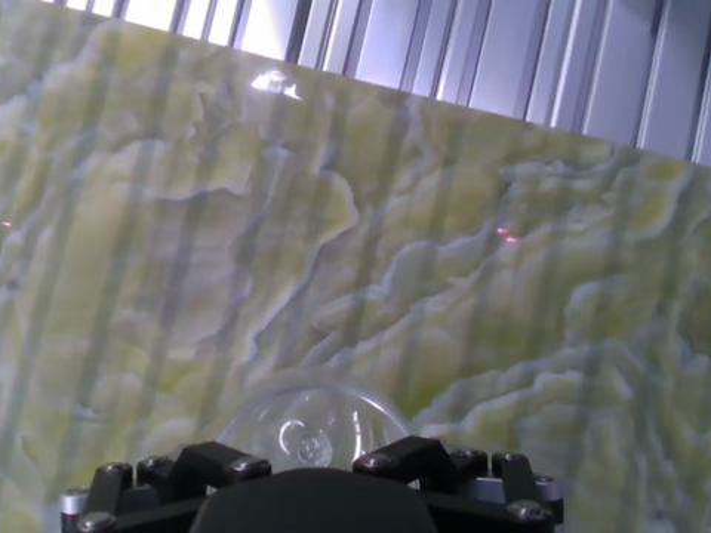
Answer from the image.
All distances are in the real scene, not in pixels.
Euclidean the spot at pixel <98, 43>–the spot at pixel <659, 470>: 18 inches
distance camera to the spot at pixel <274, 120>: 18 inches
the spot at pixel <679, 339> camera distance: 18 inches
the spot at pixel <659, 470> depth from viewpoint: 18 inches
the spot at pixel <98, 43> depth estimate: 17 inches
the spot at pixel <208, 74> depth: 17 inches
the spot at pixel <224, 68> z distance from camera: 17 inches
